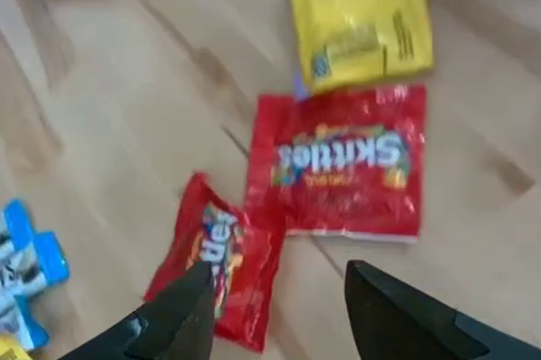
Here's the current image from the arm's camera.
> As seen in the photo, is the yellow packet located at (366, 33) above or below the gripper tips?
above
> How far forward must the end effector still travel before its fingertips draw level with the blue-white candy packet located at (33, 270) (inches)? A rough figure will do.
4 in
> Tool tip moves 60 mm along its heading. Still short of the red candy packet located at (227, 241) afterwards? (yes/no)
yes
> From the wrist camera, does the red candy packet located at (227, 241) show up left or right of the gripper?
left
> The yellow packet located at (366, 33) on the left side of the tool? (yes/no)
no
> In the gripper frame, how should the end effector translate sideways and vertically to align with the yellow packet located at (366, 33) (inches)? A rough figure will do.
right: 2 in / up: 3 in
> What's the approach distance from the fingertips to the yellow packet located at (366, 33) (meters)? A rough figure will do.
0.11 m
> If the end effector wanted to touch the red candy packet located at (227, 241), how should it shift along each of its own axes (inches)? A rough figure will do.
left: 1 in / down: 1 in / forward: 3 in
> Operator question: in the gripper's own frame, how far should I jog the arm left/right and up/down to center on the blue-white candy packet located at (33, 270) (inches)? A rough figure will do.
left: 5 in / down: 2 in
